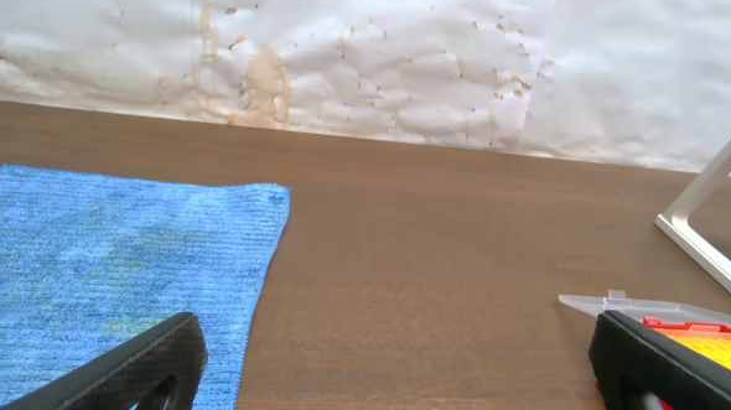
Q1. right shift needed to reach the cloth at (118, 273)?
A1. no

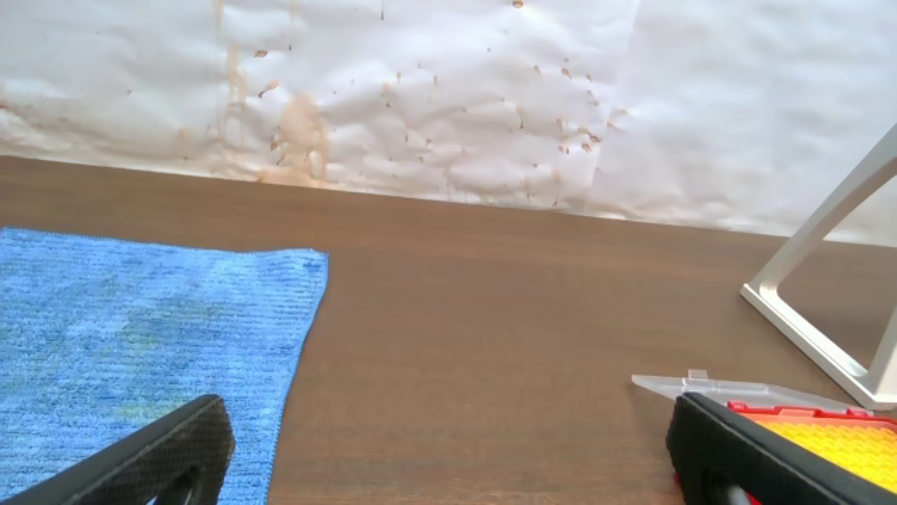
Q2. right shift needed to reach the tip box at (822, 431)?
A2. yes

